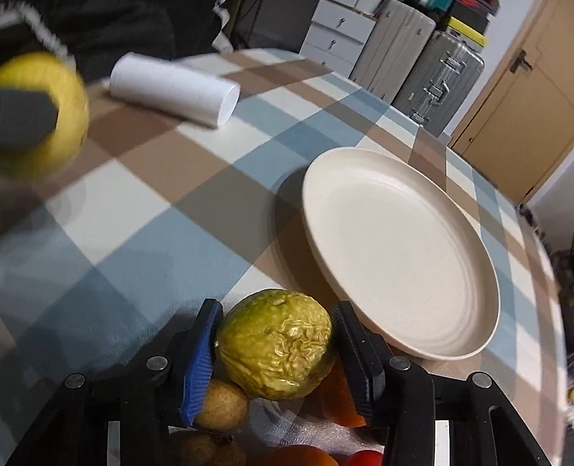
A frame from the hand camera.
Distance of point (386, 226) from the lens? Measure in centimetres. Point (386, 226) sits about 23.1 centimetres away.
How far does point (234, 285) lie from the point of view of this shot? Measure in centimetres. The depth is 15.7 centimetres.
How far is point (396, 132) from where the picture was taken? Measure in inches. It's 16.0 inches away.
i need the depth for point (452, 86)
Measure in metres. 1.268 metres, roughly.
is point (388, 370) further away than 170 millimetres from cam no
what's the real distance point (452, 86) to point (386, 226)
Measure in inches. Best guess: 62.0 inches.
